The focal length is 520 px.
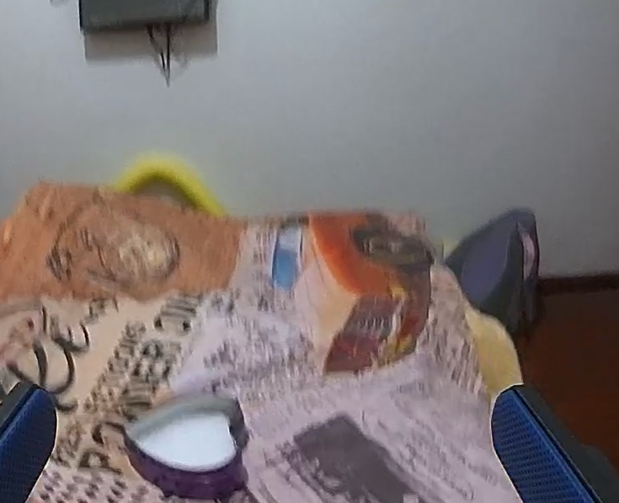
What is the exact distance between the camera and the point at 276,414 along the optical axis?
45.4 cm

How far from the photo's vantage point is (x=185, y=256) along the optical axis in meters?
0.817

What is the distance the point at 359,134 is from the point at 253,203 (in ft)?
1.321

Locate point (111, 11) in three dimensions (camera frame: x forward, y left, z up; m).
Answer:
(1.322, 0.566, 0.702)

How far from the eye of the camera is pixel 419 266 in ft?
2.783

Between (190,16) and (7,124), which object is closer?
(190,16)

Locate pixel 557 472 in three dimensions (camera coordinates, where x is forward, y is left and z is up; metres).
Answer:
(0.088, -0.049, -0.043)

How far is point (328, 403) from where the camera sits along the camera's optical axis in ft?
1.531

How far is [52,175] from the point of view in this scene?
1564 mm

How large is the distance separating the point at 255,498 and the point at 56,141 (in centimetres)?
150.9

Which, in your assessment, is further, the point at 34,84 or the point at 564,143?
the point at 564,143

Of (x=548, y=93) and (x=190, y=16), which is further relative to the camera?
(x=548, y=93)

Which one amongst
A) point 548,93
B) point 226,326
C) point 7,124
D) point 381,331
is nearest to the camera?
point 226,326

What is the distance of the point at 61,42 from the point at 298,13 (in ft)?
2.459

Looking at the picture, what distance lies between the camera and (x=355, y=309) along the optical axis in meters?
0.730

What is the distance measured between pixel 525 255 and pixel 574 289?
58.8cm

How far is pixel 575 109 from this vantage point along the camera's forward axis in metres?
1.623

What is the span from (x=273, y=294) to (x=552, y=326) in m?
1.346

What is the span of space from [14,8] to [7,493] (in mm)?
1743

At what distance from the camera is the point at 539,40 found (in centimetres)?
152.2

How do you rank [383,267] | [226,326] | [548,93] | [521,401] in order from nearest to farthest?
[521,401]
[226,326]
[383,267]
[548,93]

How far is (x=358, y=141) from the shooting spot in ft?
5.298

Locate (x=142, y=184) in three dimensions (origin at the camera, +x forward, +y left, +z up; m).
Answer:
(1.582, 0.527, 0.211)
